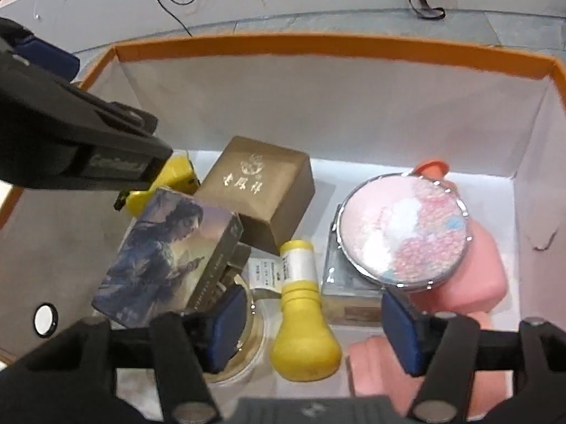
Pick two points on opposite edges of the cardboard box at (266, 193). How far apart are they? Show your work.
Actual size ≈ 6.9 cm
Edges: (212, 166), (304, 212)
Size in the image = sqrt((304 - 212)^2 + (212 - 166)^2) = 103 px
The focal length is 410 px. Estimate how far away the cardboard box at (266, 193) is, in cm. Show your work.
Depth = focal length * actual size / size in the image = 410 * 6.9 / 103 = 27.5 cm
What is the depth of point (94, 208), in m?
0.26
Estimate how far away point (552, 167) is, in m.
0.21
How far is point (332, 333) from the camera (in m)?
0.22
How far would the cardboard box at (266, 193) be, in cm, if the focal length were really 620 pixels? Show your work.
Depth = focal length * actual size / size in the image = 620 * 6.9 / 103 = 41.5 cm
